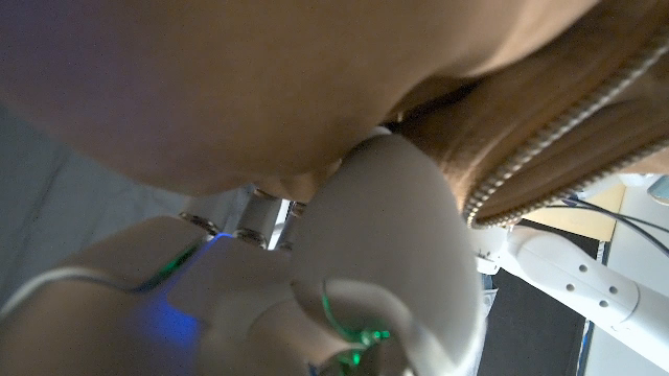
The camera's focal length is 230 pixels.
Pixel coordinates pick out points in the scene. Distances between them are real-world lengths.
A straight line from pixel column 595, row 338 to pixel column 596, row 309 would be 172 centimeters long.
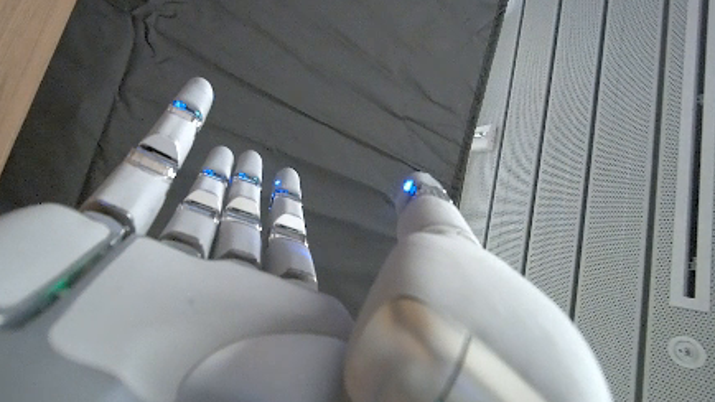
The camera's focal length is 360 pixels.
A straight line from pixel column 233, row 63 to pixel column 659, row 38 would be 160 centimeters long.
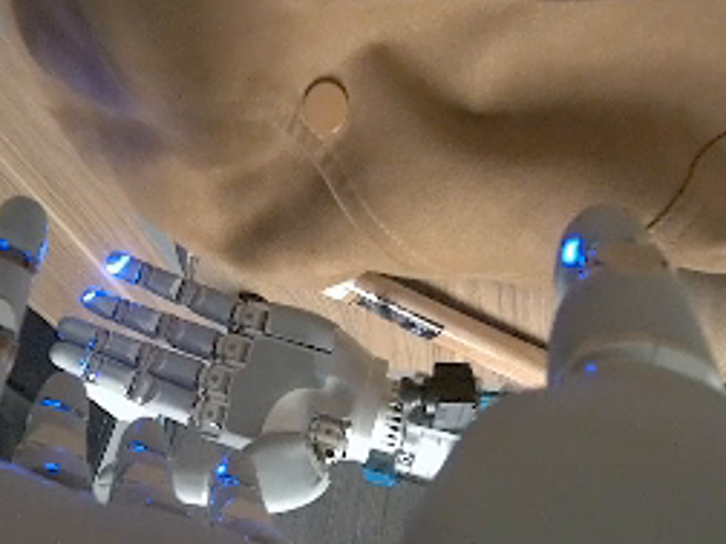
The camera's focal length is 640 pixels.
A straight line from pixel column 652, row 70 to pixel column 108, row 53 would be 16 centimeters long.
